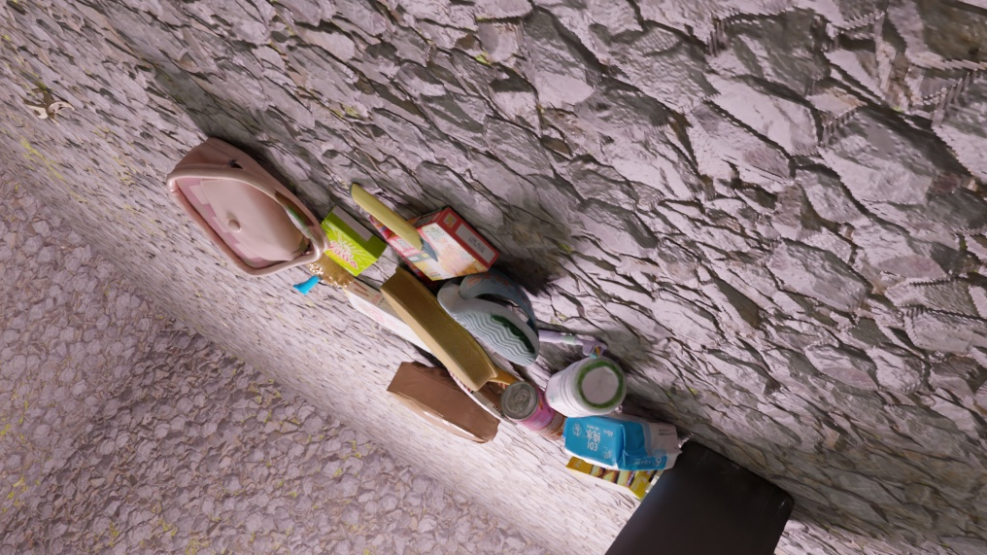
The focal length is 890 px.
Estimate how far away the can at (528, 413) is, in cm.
125.0
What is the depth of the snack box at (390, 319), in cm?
140.4
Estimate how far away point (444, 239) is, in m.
0.980
